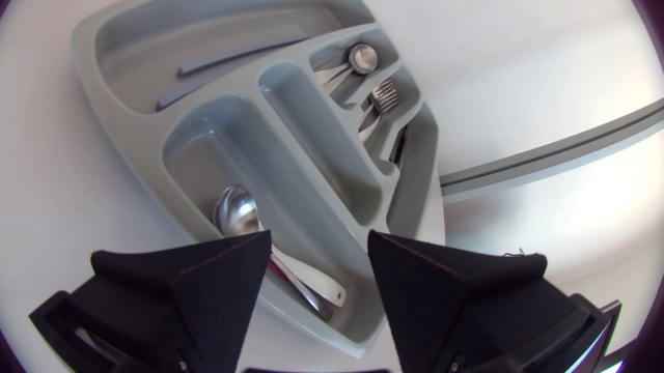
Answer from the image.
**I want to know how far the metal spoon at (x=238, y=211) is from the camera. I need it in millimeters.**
124

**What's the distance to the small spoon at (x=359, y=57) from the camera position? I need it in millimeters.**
289

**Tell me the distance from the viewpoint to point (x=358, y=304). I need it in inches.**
6.6

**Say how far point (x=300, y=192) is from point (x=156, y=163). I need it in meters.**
0.084

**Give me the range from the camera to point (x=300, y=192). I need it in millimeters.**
141

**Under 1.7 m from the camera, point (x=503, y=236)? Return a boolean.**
true

